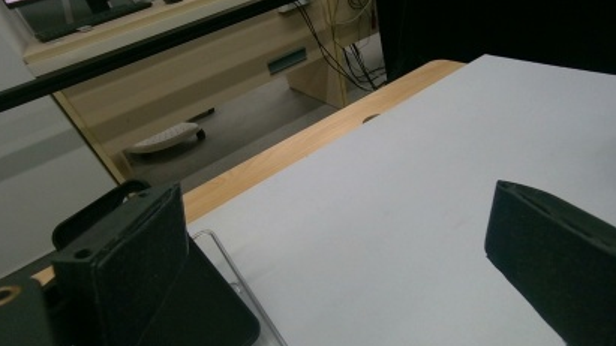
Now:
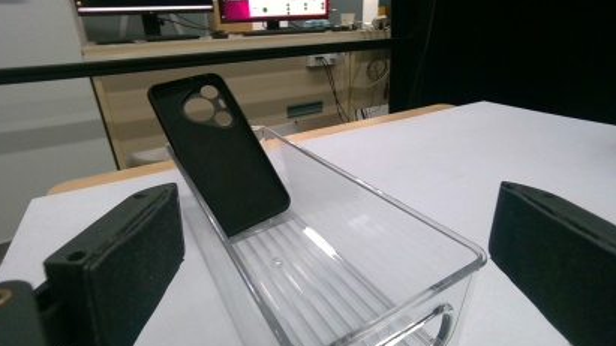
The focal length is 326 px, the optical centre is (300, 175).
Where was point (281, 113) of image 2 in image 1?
[262, 71]
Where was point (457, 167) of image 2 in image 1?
[459, 198]
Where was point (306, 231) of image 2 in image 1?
out of view
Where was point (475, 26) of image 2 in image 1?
out of view
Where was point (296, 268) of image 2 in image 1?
out of view
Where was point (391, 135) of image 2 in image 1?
[379, 144]
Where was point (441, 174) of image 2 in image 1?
[440, 217]
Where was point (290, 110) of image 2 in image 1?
[271, 66]
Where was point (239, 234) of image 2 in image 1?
out of view
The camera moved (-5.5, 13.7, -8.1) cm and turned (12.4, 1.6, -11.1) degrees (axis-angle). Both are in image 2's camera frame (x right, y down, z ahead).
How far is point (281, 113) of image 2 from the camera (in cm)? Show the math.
Same point in image 1: (262, 71)
Lens distortion: small
With the camera's turn undone = (262, 71) rotated by (-12.4, -1.6, 11.1) degrees = (268, 138)
Disparity in y = 138 − 113 = 25 px
Pixels from centre = 138 − 175 = -37 px
Depth = (focal length × move down − pixels from centre × move ahead) ÷ disparity = (326 × 13.7 − (-37) × (-8.1)) ÷ 25 = (4466.2 − 299.7) ÷ 25 = 4166.5 ÷ 25 = 166.7 cm
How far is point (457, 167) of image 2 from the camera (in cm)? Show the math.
Same point in image 1: (459, 198)
Lens distortion: small
With the camera's turn undone = (459, 198) rotated by (-12.4, -1.6, 11.1) degrees = (441, 301)
Disparity in y = 301 − 167 = 134 px
Pixels from centre = 301 − 175 = 126 px
Depth = (focal length × move down − pixels from centre × move ahead) ÷ disparity = (326 × 13.7 − 126 × (-8.1)) ÷ 134 = (4466.2 − (-1020.6)) ÷ 134 = 5486.8 ÷ 134 = 40.9 cm
